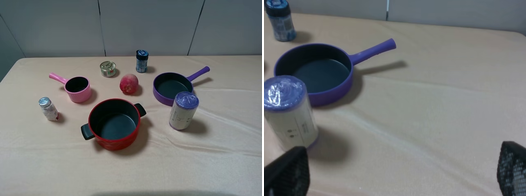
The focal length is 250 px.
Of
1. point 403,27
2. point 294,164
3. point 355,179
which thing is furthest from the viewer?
point 403,27

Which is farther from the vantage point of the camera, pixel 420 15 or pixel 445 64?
pixel 420 15

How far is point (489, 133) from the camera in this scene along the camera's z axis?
44.1 cm

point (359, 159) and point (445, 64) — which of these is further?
point (445, 64)

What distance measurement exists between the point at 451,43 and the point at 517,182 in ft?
1.762

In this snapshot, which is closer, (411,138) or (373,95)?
(411,138)

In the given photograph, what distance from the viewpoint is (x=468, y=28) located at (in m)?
0.659

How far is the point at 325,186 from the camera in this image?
1.179 feet

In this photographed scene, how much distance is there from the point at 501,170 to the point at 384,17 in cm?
59.8

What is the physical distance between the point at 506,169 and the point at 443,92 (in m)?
0.388

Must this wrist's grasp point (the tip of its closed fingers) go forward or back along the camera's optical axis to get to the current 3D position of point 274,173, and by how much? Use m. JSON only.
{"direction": "back", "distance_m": 0.024}

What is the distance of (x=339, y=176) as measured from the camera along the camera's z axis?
1.212 ft

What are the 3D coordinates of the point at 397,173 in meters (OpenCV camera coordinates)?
(0.006, 0.114, 0.379)

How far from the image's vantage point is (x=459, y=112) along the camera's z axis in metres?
0.467

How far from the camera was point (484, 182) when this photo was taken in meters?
0.381

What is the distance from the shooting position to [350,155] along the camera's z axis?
0.392 metres

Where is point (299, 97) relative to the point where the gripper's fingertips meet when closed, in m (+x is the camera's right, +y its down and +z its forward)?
(-0.126, -0.034, 0.200)

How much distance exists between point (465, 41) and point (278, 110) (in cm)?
47.5

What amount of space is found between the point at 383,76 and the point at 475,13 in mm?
321

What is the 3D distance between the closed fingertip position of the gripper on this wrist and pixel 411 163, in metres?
0.282

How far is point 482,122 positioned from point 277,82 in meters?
0.347

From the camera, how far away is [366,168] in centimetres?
38.0

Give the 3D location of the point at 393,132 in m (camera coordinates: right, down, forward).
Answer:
(0.000, 0.058, 0.426)

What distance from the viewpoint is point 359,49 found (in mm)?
568

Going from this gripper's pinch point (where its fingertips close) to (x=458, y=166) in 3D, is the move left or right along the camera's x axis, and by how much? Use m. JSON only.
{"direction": "right", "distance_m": 0.098}

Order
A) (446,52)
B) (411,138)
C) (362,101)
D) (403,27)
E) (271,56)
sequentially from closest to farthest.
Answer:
(411,138) → (362,101) → (271,56) → (446,52) → (403,27)

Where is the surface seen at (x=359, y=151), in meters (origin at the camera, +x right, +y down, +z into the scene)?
(-0.055, 0.085, 0.398)
